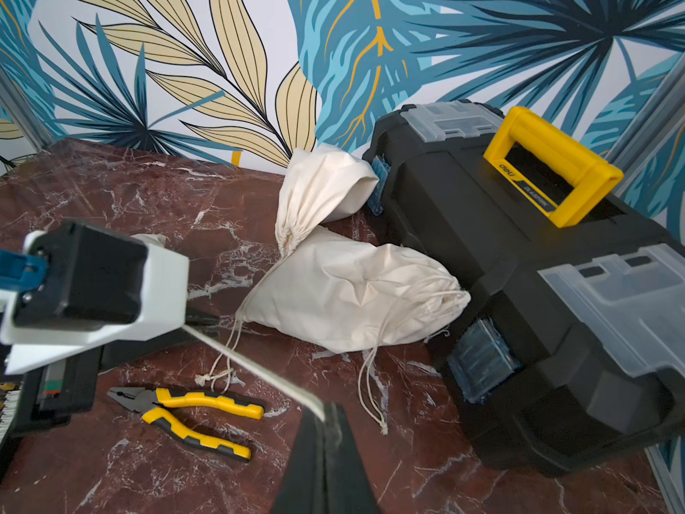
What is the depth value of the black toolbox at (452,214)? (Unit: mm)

298

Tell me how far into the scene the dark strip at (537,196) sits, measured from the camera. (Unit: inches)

12.1

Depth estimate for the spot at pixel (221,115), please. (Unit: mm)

560

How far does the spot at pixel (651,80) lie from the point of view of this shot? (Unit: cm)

42.8

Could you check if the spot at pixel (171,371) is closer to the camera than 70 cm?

Yes.

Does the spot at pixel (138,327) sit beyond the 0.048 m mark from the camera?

Yes.

